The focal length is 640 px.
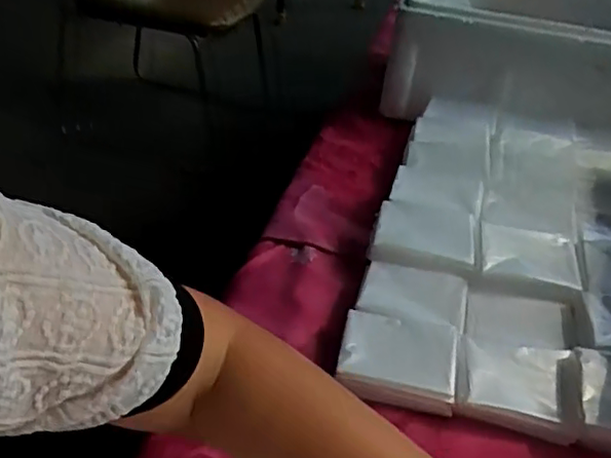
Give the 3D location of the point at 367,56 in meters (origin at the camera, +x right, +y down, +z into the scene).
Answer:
(0.093, -0.261, 0.965)

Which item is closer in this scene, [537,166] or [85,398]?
[85,398]

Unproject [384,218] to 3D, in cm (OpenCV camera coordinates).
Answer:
(7.2, -1.0, 58.2)

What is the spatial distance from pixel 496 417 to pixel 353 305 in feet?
0.445

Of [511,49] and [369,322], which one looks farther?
[511,49]

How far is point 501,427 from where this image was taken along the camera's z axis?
45.7 cm

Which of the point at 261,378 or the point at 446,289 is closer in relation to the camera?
the point at 261,378

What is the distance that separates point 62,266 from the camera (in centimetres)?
26.0

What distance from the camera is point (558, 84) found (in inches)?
28.42

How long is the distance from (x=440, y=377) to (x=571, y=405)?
9.1 centimetres

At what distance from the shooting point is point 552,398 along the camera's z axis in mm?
457

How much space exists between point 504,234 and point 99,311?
0.398 meters

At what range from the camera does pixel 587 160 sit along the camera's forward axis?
68.0 centimetres

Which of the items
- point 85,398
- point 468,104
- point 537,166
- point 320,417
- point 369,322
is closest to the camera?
point 85,398

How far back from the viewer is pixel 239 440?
12.79 inches

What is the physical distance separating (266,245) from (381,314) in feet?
0.474

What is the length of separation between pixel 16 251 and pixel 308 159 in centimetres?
49.4

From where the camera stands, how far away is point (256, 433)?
0.319m

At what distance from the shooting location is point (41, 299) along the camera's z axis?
24.9 cm

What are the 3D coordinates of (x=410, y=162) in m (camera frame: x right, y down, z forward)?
(0.107, -0.068, 0.650)

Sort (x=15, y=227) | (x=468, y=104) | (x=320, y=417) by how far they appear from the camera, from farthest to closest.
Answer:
1. (x=468, y=104)
2. (x=320, y=417)
3. (x=15, y=227)

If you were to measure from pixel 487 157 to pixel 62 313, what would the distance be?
50.3 centimetres

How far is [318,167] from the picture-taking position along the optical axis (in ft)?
2.307
